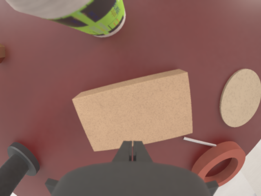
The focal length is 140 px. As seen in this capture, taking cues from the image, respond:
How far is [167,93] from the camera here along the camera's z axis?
0.137 meters

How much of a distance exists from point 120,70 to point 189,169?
210mm

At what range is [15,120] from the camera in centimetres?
19.5

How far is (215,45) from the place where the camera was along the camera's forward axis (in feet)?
0.475

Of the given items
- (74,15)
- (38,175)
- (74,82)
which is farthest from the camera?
(38,175)

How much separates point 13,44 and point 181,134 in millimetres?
283

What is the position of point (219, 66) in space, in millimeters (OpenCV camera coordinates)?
(120, -42, 153)

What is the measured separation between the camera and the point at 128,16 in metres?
0.140

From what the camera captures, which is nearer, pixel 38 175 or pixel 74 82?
pixel 74 82

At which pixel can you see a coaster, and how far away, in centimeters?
(240, 97), 16.1 centimeters

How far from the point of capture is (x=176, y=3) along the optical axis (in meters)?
0.131

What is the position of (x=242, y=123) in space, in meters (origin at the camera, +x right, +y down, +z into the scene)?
(0.194, 0.044, 0.175)

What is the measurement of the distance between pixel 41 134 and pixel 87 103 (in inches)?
5.51

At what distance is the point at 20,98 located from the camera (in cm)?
17.9

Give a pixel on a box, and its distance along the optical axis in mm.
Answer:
(136, 110), 144 mm

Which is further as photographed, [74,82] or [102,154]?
[102,154]

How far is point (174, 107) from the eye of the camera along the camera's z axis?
0.142m

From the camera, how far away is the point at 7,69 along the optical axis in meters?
0.163

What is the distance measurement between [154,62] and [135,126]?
0.078 meters
